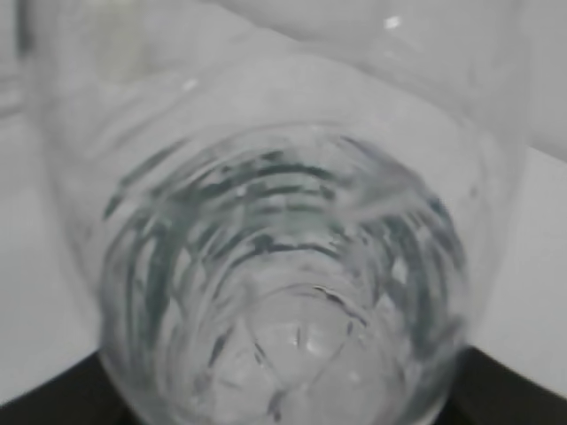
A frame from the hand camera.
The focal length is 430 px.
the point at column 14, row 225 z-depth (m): 0.31
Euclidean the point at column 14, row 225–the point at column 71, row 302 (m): 0.09
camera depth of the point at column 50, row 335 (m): 0.25
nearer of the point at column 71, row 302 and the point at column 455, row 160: point at column 71, row 302
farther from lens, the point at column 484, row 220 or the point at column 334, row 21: point at column 334, row 21
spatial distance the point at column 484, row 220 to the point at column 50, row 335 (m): 0.31
